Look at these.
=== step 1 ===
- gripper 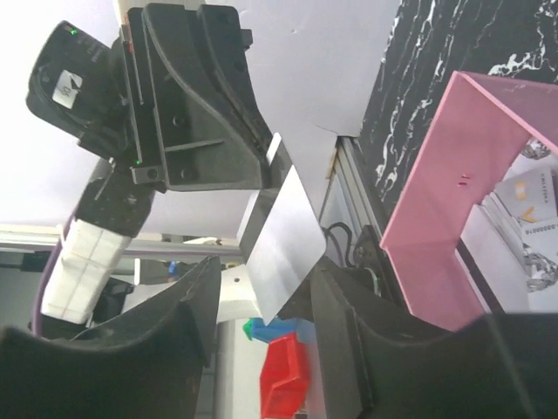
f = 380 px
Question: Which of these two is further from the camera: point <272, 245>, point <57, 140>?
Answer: point <57, 140>

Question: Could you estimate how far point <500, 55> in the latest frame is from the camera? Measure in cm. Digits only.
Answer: 30.4

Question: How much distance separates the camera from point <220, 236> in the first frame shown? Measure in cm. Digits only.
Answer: 84.9

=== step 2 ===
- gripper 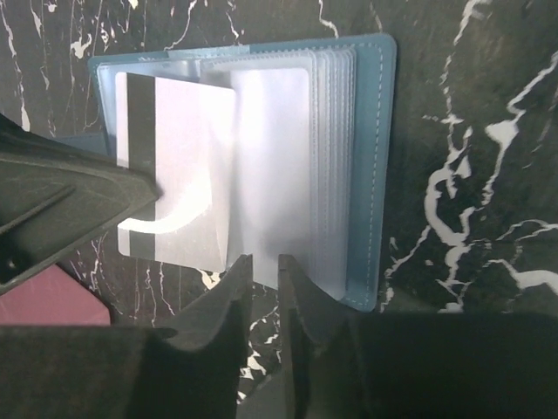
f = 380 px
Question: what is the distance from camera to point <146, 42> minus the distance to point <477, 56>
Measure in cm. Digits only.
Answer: 6.8

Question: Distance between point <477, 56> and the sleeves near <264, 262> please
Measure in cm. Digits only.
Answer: 10.7

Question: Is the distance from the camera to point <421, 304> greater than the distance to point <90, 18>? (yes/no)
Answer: no

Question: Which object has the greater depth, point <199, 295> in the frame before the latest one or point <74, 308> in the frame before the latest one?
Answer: point <74, 308> in the frame before the latest one

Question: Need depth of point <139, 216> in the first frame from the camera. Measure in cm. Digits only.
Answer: 33.4

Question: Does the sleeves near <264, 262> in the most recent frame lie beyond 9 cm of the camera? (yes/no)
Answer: yes

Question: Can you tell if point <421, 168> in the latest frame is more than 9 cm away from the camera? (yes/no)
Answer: yes

